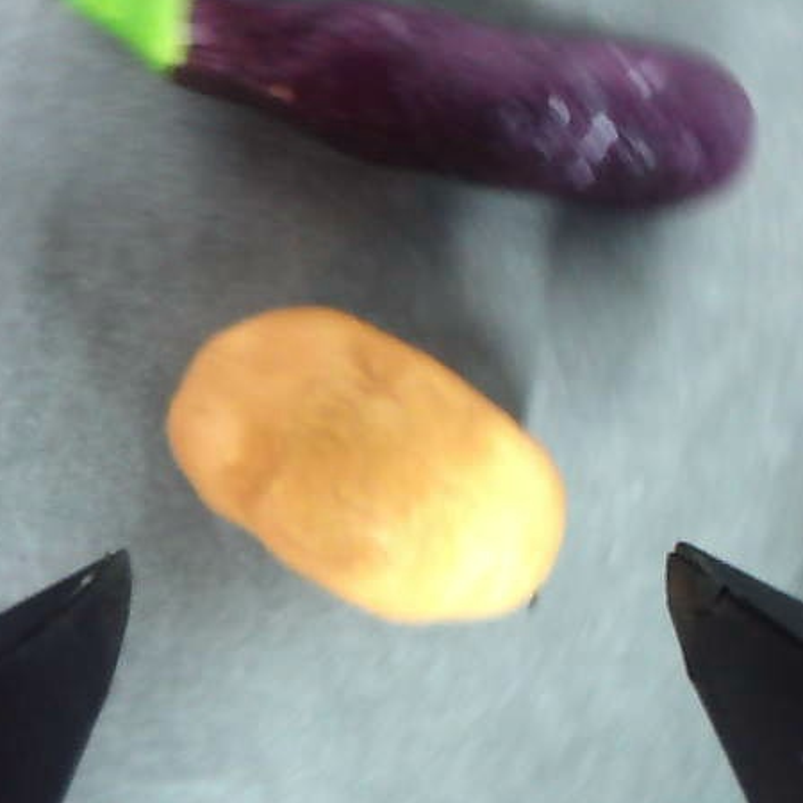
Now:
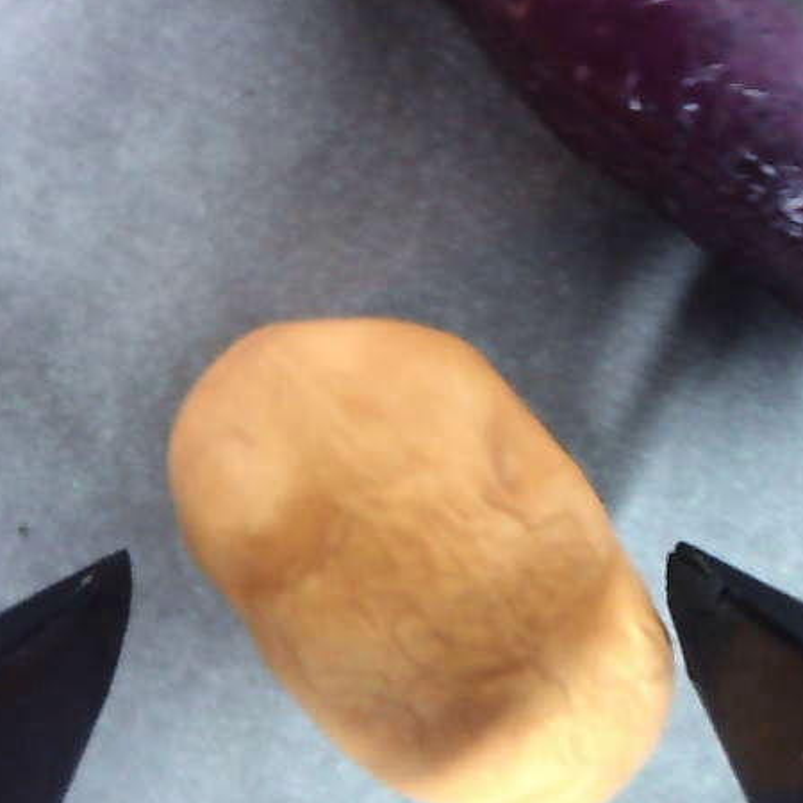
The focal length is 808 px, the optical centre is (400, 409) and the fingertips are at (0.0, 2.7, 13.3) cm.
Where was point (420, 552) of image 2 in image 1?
[333, 439]
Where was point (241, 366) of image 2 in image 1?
[192, 373]
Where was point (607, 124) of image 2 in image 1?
[371, 135]
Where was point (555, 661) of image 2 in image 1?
[452, 479]
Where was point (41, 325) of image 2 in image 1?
[73, 410]
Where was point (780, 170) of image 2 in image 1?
[489, 113]
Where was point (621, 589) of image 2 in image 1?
[485, 422]
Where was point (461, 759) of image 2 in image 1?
[418, 565]
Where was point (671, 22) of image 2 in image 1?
[372, 60]
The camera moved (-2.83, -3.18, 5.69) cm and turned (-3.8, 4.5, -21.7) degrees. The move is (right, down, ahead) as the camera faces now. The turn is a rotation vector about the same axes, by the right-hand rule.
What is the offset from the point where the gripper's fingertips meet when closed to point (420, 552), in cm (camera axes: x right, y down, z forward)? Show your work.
In image 1: (333, 439)
Lens distortion: small
With the camera's turn undone = (333, 439) rotated by (3.8, -4.5, 21.7) degrees = (274, 348)
Shift in y = 348 - 552 = -204 px
Pixels from centre = 348 - 409 = -61 px
Depth = (focal length * move down - pixels from centre * move ahead) / shift = (808 * (-3.18) - (-61) * 5.69) / (-204) = (-2569.44 - (-347.09)) / (-204) = -2222.35 / (-204) = 10.9 cm
Right of the camera = (x - centre x) * depth / focal length = (420 - 400) * 10.9 / 808 = 0.3 cm
Down from the camera = (y - centre y) * depth / focal length = (552 - 409) * 10.9 / 808 = 1.9 cm
From the fingertips = (right, down, depth) - fingertips = (0.3, 1.9, 10.9) - (0.0, 2.7, 13.3) = (0.3, -0.8, -2.4) cm
Between the fingers? maybe
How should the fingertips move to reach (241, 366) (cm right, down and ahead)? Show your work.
In image 1: (192, 373)
Lens distortion: small
With the camera's turn undone = (192, 373) rotated by (3.8, -4.5, 21.7) degrees = (162, 230)
Shift in y = 230 - 366 = -136 px
Pixels from centre = 230 - 409 = -179 px
Depth = (focal length * move down - pixels from centre * move ahead) / shift = (808 * (-3.18) - (-179) * 5.69) / (-136) = (-2569.44 - (-1018.51)) / (-136) = -1550.93 / (-136) = 11.4 cm
Right of the camera = (x - centre x) * depth / focal length = (241 - 400) * 11.4 / 808 = -2.2 cm
Down from the camera = (y - centre y) * depth / focal length = (366 - 409) * 11.4 / 808 = -0.6 cm
From the fingertips = (right, down, depth) - fingertips = (-2.2, -0.6, 11.4) - (0.0, 2.7, 13.3) = (-2.2, -3.3, -1.9) cm
Between the fingers? no
